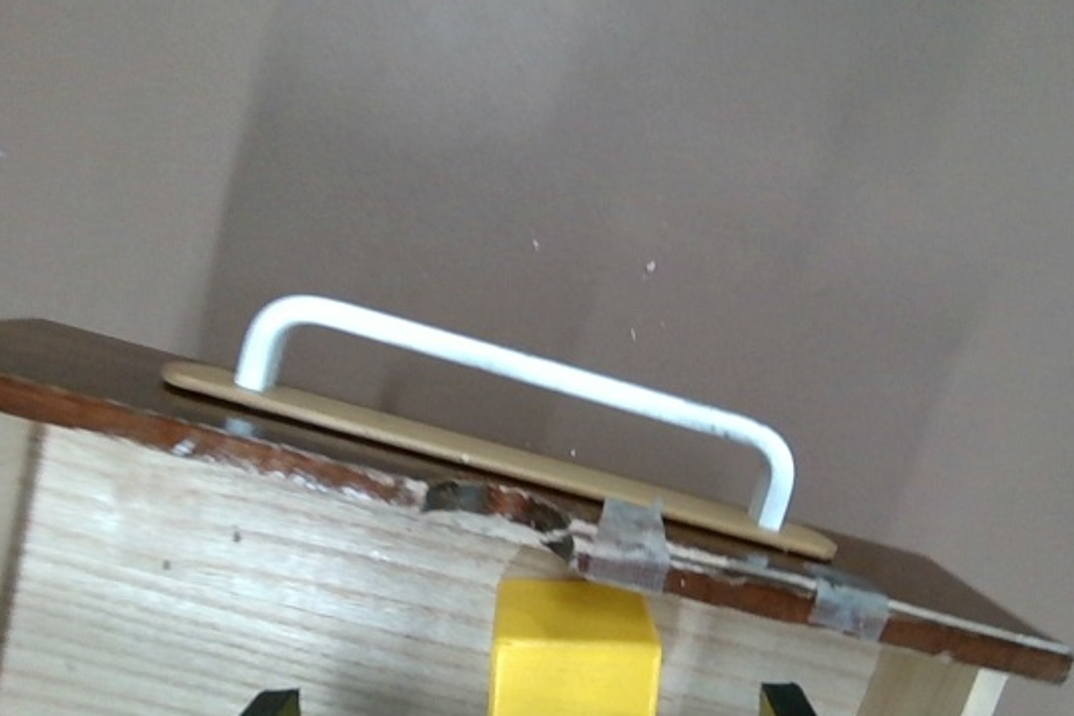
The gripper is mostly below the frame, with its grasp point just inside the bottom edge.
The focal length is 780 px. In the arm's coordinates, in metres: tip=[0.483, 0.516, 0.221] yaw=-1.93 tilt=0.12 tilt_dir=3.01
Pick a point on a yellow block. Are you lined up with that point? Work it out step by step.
Yellow block: at (576, 654)
Where the gripper would land: (544, 433)
Error right in the image ≈ 0.010 m
Error up in the image ≈ -0.022 m
Image right, in the arm's axes = (cos(yaw), sin(yaw)) = (cos(-1.93), sin(-1.93)) = (-0.352, -0.936)
Image up, in the arm's axes = (-sin(yaw), cos(yaw)) = (0.936, -0.352)
Move = error right × image right + error up × image up = 0.010 × (-0.352, -0.936) + (-0.022) × (0.936, -0.352) = (-0.024, -0.002) m
Target = tip + move = (0.483, 0.516) + (-0.024, -0.002) = (0.459, 0.514) m
Distance to move = √((-0.024)² + (-0.002)²) = 0.024 m
Lined up (within 0.02 m)? 0.024 ≥ 0.02, so no
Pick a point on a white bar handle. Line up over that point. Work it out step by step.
White bar handle: at (283, 315)
Where the gripper would land: (544, 433)
Error right in the image ≈ -0.070 m
Error up in the image ≈ 0.074 m
Image right, in the arm's axes = (cos(yaw), sin(yaw)) = (cos(-1.93), sin(-1.93)) = (-0.352, -0.936)
Image up, in the arm's axes = (-sin(yaw), cos(yaw)) = (0.936, -0.352)
Move = error right × image right + error up × image up = -0.070 × (-0.352, -0.936) + 0.074 × (0.936, -0.352) = (0.094, 0.039) m
Target = tip + move = (0.483, 0.516) + (0.094, 0.039) = (0.577, 0.555) m
Distance to move = √(0.094² + 0.039²) = 0.102 m
Already lined up (within 0.02 m)? 0.102 ≥ 0.02, so no
